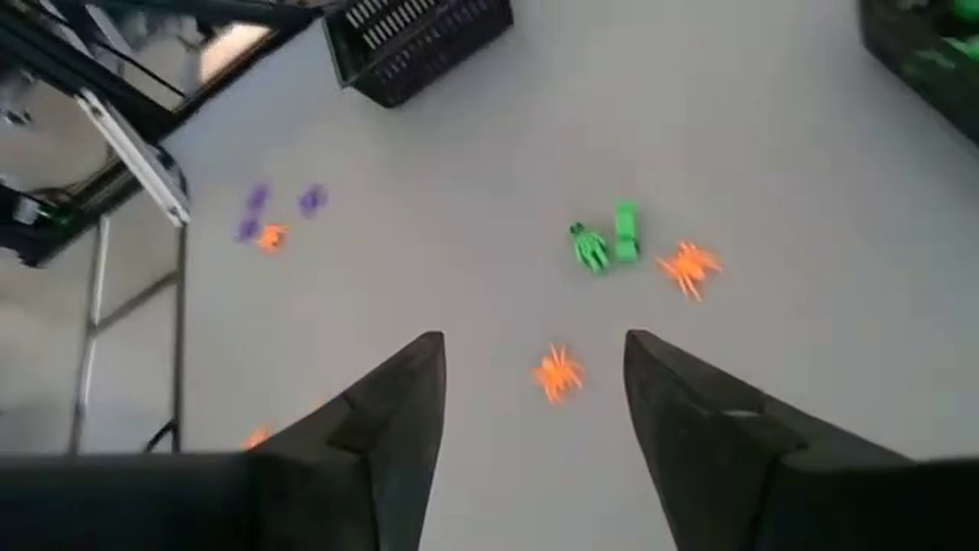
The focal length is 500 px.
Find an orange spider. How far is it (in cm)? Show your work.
Position in the image: (689, 267)
Edges: (676, 280), (709, 252)
Apparent size = √((709 - 676)² + (280 - 252)²) = 43 px
Physical size ≈ 2.3 cm
Distance from the camera = focal length · physical size / apparent size = 500 · 2.3 / 43 = 26.7 cm
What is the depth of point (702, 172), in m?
0.291
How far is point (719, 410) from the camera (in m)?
0.070
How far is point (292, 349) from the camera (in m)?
0.381
